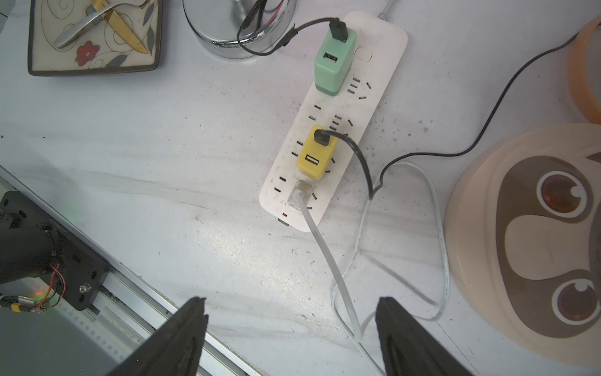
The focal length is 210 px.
Question: What is the Euclidean distance between the spot at pixel (360, 32) and the spot at pixel (321, 75) in centimeters?
Answer: 9.4 cm.

Question: Say the depth of the spot at pixel (476, 210). In centimeters, please.
Answer: 21.6 cm.

Question: How far from the spot at pixel (315, 302) is the spot at pixel (70, 178) in centimeters?
Answer: 38.6 cm.

Question: Find the distance between the spot at pixel (70, 178) and the camera. In centimeters, please.
Answer: 30.8 cm.

Question: Note to self: check how much farther the spot at pixel (360, 32) is from the camera than the spot at pixel (321, 75). In centimeters, please.
Answer: 3.9 cm.

Question: How much more depth does the spot at pixel (103, 86) have than the spot at pixel (312, 292) in centimeters?
Answer: 5.6 cm.

Question: Distance of the spot at pixel (476, 210) relative to the spot at pixel (103, 86) in centimeters?
Answer: 50.6 cm.

